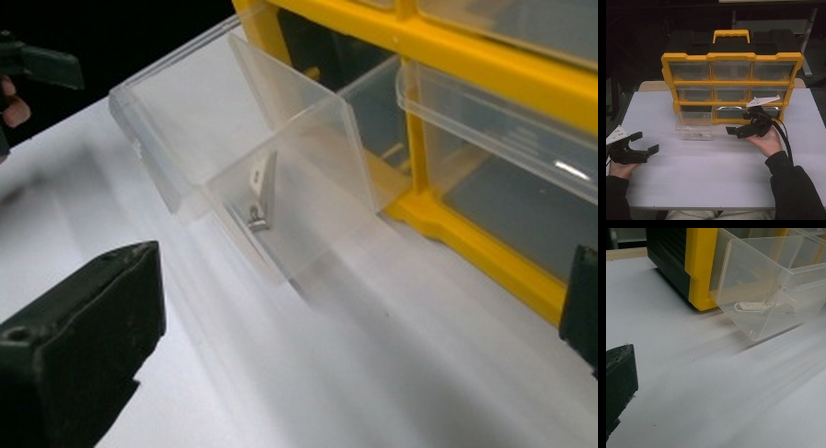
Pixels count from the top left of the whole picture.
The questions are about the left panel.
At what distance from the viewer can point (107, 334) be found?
0.07 meters

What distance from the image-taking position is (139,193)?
336 millimetres

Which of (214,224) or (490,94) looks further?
(214,224)

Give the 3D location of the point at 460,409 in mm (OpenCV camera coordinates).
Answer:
(69, 80, 170)

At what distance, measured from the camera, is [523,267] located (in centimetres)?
17.8

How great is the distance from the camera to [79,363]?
0.06m

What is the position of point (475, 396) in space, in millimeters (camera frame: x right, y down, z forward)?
(77, 75, 171)

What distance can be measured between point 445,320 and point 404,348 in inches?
0.97

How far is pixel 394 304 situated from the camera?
8.22 inches

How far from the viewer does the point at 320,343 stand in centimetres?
20.9

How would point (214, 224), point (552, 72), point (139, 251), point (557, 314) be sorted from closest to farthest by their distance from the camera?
point (139, 251) < point (552, 72) < point (557, 314) < point (214, 224)

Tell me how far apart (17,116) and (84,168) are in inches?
2.59

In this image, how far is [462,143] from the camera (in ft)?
0.56

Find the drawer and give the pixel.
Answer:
(245,157)

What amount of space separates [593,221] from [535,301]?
0.05 metres

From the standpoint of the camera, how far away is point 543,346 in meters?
0.17

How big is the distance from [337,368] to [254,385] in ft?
0.14

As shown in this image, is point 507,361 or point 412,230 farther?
point 412,230
